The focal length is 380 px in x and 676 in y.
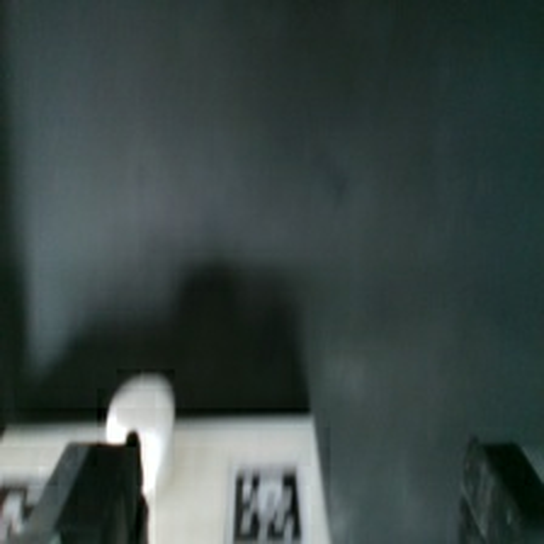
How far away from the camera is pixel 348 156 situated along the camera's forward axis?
131 millimetres

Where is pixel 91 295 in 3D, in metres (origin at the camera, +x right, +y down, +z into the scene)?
(-0.065, 0.005, 0.136)

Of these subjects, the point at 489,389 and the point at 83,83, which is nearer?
the point at 83,83

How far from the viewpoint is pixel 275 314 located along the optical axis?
140 millimetres

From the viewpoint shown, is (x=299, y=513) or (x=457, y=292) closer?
(x=299, y=513)

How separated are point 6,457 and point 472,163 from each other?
0.168 metres

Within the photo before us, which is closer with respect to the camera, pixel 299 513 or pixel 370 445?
pixel 299 513

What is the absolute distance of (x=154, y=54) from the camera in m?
0.123

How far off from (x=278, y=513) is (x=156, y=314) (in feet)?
0.193

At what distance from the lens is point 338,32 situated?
12.4 centimetres

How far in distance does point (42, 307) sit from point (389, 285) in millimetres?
124

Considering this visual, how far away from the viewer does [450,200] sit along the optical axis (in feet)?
0.443

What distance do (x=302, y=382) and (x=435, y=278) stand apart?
0.175 feet

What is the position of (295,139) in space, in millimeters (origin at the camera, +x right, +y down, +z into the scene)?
(6, -24, 129)

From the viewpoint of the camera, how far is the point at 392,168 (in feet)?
0.433

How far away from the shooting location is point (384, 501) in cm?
15.6

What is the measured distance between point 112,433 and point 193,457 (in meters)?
0.027

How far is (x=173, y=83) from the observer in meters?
0.124

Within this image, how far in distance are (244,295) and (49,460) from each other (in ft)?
0.237

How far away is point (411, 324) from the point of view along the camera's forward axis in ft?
0.468

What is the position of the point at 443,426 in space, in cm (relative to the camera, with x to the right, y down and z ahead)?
(6.6, 3.5, 15.1)
